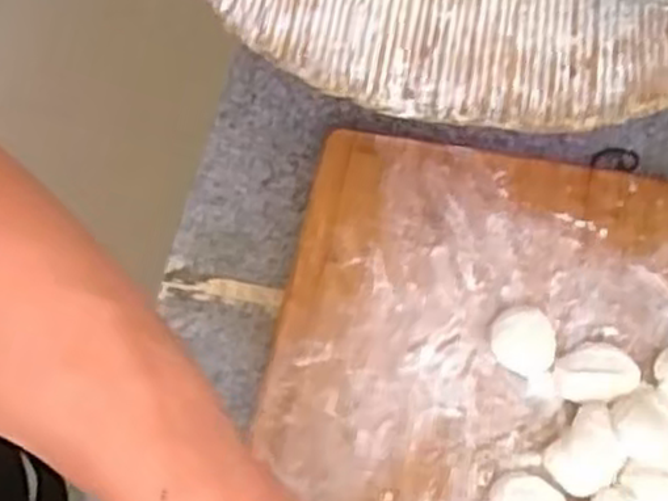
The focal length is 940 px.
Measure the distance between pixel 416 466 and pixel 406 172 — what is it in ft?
0.599

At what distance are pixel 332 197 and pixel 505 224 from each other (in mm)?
111

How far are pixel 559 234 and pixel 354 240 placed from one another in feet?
0.416

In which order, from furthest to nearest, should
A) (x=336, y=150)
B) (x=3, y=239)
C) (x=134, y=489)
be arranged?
(x=336, y=150), (x=134, y=489), (x=3, y=239)

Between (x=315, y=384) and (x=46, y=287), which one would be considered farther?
(x=315, y=384)

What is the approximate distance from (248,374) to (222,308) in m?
0.047

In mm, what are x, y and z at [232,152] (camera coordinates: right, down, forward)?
(-69, -68, 647)

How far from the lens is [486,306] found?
22.32 inches

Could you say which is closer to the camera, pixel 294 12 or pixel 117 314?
pixel 117 314

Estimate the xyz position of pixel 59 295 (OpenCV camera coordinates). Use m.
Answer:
(-0.100, 0.016, 0.353)

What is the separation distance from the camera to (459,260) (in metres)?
0.580

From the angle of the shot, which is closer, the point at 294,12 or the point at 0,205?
the point at 0,205

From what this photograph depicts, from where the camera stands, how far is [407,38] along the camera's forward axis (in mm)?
535

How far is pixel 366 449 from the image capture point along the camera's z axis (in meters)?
0.533

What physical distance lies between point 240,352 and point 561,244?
0.677 ft

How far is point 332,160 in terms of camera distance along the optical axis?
61.5 centimetres

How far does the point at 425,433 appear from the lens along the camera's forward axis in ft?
1.761

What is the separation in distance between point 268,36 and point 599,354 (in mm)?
264

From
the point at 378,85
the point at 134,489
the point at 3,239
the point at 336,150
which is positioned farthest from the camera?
the point at 336,150

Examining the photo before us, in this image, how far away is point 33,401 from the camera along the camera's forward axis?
1.179 feet

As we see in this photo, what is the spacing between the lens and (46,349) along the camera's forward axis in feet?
1.154

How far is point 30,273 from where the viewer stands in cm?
34.5

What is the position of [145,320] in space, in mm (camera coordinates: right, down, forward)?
(-75, 27, 384)
